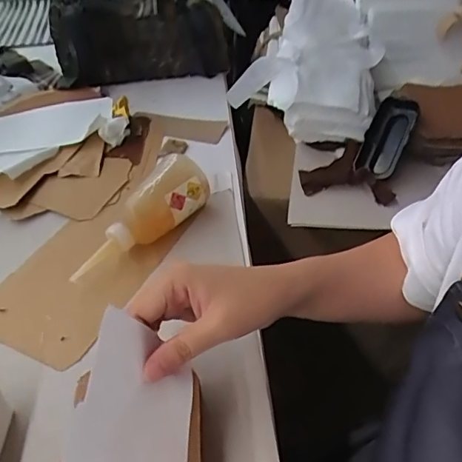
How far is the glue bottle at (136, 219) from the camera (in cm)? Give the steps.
Edge pixels: (182, 154), (74, 282)
Actual span ≈ 17.7 cm
Span in the image = sqrt((182 - 74)^2 + (282 - 154)^2) = 167 px
Focal length ≈ 490 px
Depth = focal length * actual span / span in the image = 490 * 17.7 / 167 = 51.9 cm
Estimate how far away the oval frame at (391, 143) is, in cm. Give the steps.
Edge pixels: (411, 100), (376, 178)
Actual span ≈ 10.9 cm
Span in the image = sqrt((411 - 376)^2 + (178 - 100)^2) = 85 px
Depth = focal length * actual span / span in the image = 490 * 10.9 / 85 = 62.8 cm
